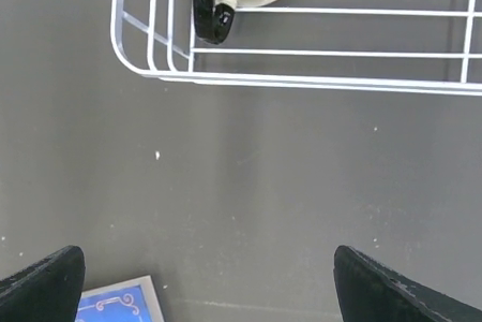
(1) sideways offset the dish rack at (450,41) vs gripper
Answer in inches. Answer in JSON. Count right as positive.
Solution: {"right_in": 6.7}
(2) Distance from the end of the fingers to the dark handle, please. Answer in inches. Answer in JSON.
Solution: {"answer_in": 7.4}
